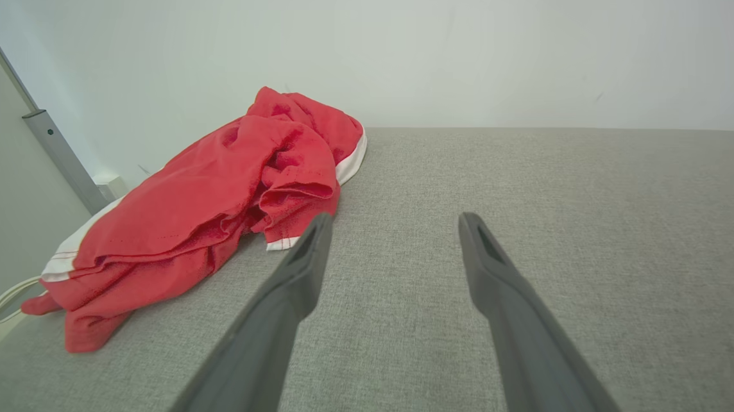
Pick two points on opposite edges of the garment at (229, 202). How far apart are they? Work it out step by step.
Physical span ≈ 30.0 cm
Opposite edges: (64, 328), (347, 114)
Span in the image = √((347 - 64)² + (328 - 114)²) = 355 px
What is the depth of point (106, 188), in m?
0.813
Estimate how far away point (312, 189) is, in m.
0.247
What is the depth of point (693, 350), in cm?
16.6
